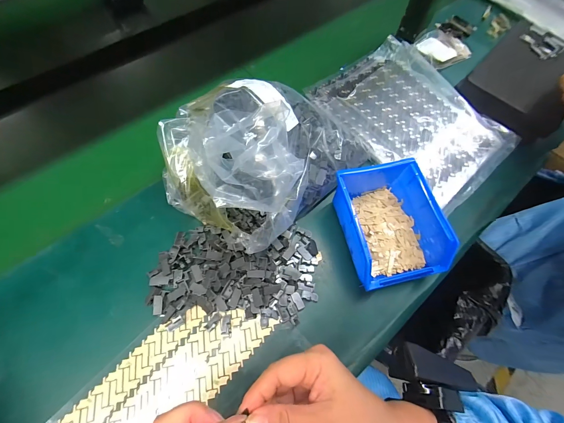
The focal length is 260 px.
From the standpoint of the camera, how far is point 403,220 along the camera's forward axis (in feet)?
1.14

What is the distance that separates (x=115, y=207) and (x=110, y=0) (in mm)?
532

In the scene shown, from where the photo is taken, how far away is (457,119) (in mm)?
428

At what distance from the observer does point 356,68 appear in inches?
18.97

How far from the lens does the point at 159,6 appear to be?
60.7 cm

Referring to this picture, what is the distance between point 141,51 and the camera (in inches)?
21.24

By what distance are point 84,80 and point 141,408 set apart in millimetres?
569

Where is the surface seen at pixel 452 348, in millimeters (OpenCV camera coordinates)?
(285, 229, 432)

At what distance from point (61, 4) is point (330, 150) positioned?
0.77 metres

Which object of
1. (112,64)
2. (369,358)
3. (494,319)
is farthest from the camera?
(112,64)

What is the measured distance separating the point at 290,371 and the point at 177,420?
3.25 inches

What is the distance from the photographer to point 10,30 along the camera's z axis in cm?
59.1

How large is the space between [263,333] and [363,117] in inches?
14.05

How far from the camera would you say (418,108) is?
1.447 feet

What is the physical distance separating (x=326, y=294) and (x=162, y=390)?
0.692 ft

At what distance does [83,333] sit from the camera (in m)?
0.29

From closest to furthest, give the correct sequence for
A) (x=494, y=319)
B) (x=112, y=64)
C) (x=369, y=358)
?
(x=369, y=358)
(x=494, y=319)
(x=112, y=64)

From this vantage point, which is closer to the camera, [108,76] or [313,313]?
[313,313]

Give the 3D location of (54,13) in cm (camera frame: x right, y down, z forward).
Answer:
(-53.8, -46.9, 61.1)

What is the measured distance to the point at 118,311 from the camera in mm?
302

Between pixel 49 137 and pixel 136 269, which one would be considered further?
pixel 49 137

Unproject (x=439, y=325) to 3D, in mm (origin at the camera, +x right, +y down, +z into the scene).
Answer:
(283, 203, 463)
